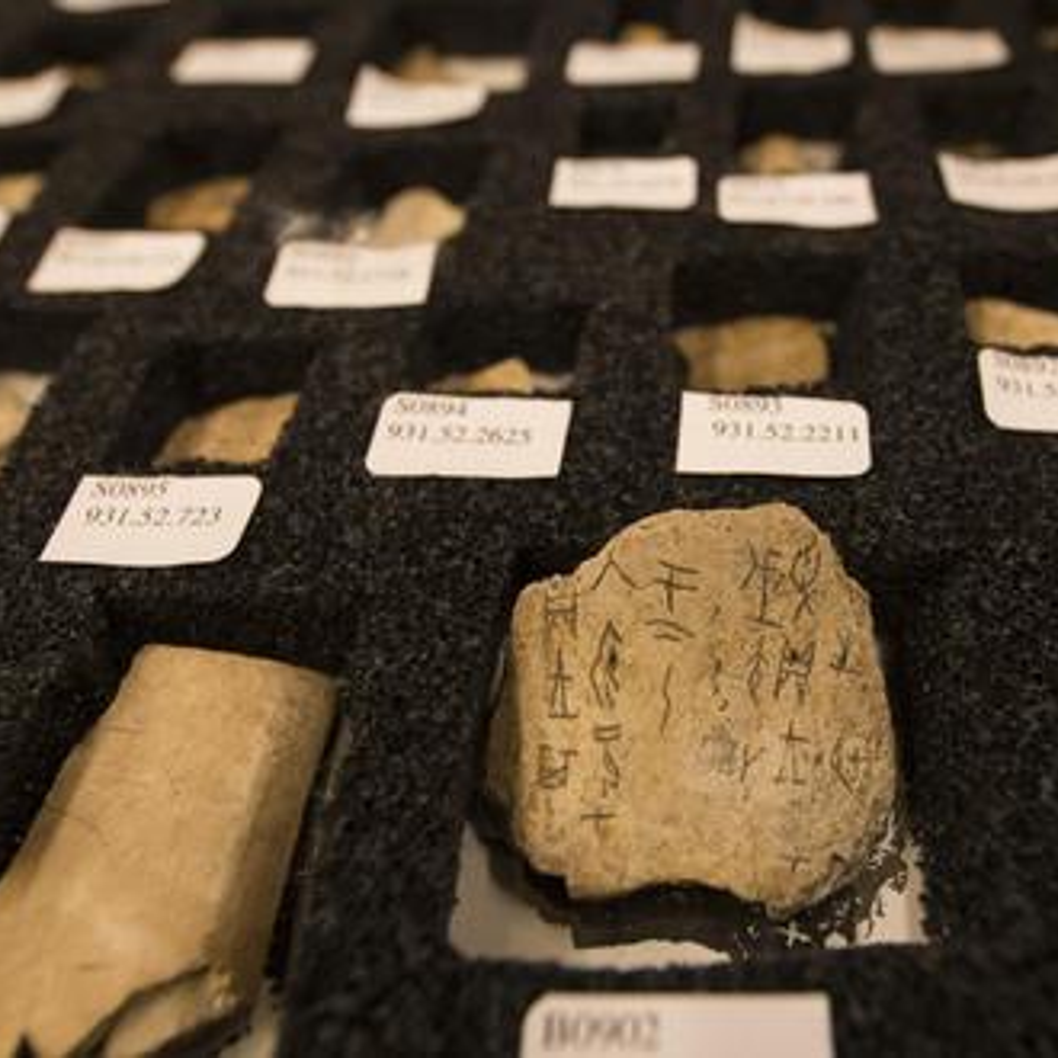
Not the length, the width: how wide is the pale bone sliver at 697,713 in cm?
4.1 cm

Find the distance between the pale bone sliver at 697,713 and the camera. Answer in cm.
12.4 cm

